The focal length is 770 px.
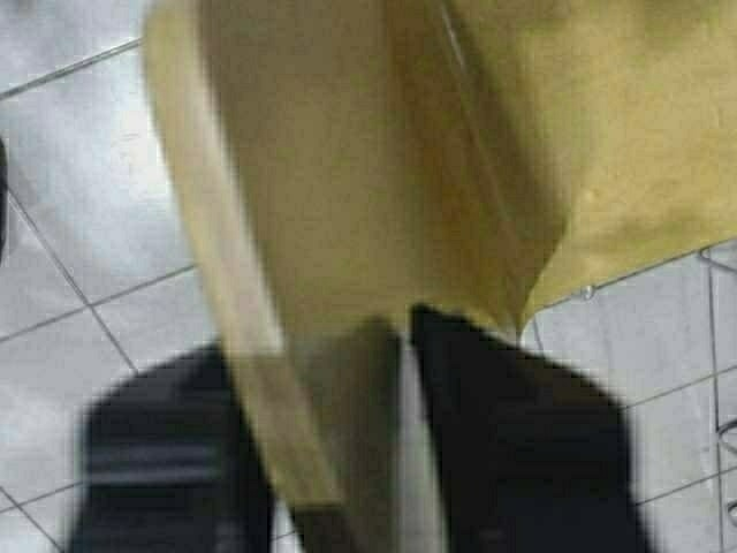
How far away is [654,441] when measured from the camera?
3.923 feet

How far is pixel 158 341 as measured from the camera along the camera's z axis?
0.93 m

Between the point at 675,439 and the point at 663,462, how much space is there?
4.8 cm

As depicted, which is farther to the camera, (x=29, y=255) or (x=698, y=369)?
(x=698, y=369)

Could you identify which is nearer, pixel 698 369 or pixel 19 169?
pixel 19 169

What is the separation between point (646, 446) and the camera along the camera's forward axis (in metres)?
1.20

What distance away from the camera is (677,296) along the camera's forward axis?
1.05 m

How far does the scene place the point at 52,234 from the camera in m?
0.83

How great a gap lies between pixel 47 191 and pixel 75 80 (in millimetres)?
126

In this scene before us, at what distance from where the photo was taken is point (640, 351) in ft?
3.58

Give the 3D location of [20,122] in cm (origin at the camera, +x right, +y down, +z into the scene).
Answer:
(-34.9, -17.6, 76.7)

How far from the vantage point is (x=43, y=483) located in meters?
1.01

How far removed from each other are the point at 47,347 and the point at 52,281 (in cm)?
9.1

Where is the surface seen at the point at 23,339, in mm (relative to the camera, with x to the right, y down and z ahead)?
(-403, 48, 894)

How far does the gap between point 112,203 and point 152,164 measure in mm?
62

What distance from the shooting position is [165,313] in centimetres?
91.2

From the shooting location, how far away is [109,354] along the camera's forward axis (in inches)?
36.46

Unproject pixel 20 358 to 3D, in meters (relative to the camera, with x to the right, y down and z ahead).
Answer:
(-0.413, 0.072, 0.907)

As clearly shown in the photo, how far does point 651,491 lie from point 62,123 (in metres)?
1.03

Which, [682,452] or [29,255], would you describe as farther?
[682,452]

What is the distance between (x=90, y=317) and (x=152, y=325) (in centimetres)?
7.1
